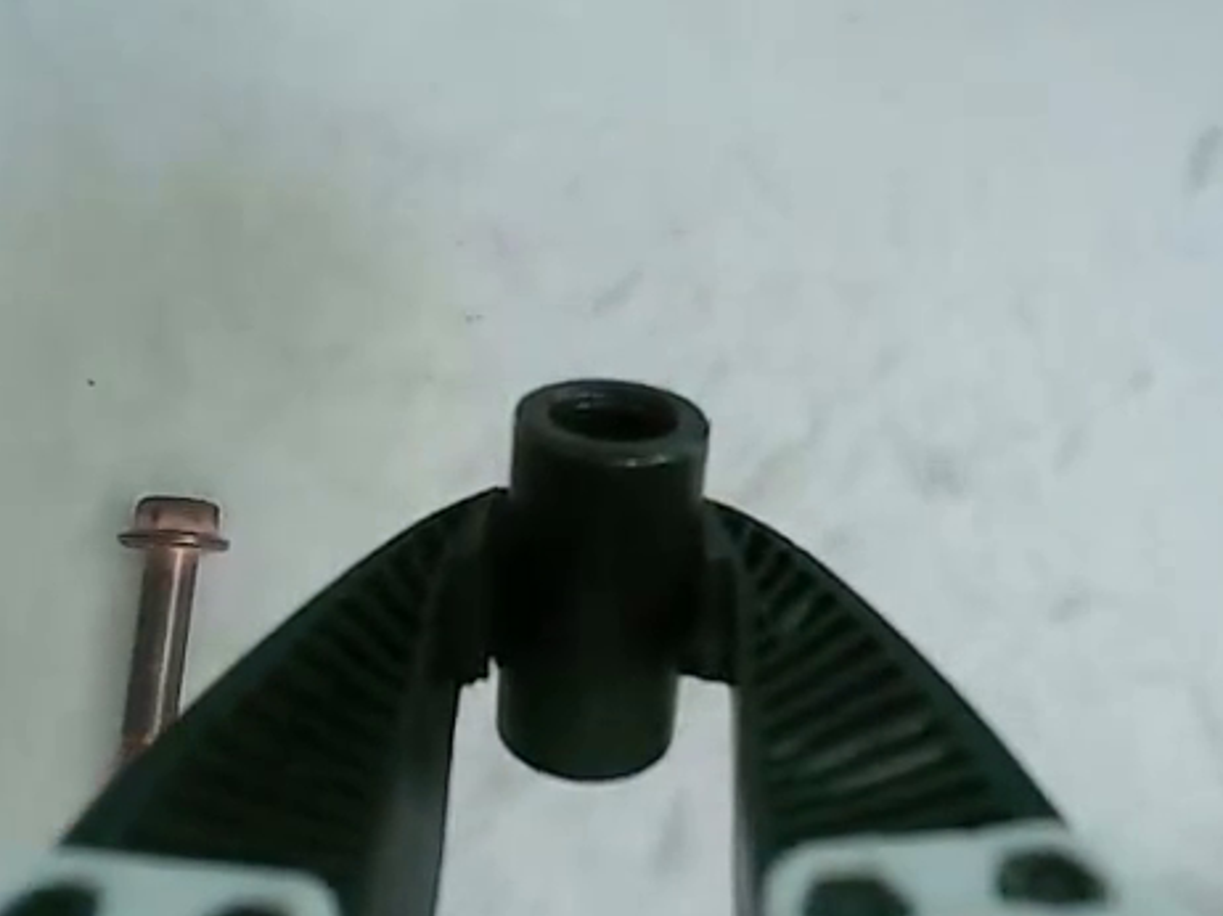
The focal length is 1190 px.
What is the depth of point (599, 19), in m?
0.307
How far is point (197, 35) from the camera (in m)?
0.281
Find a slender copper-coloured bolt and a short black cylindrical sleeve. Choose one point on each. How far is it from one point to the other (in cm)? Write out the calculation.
Slender copper-coloured bolt: at (170, 615), depth ≈ 23.2 cm
Short black cylindrical sleeve: at (604, 589), depth ≈ 12.3 cm
Offset in the image plane ≈ 9.2 cm
Depth offset = 23.2 - 12.3 = 10.9 cm
Straight-line distance = √(offset in the image plane² + depth offset²) = √(9.2² + 10.9²) = 14.3 cm
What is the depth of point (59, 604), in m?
0.237
